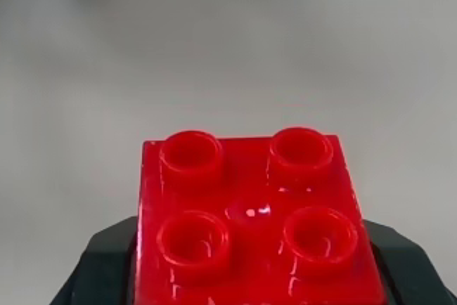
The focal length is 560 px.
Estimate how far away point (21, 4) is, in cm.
20.3
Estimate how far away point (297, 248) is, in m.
0.068
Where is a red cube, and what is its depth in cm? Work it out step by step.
Pixel: (259, 301)
Opposite edges: (136, 278), (378, 272)
Span in pixels = √((378 - 136)² + (278 - 272)²) = 242 px
True span ≈ 3.0 cm
Depth = focal length × true span / span in pixels = 560 × 3.0 / 242 = 6.9 cm
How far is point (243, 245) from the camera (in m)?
0.073
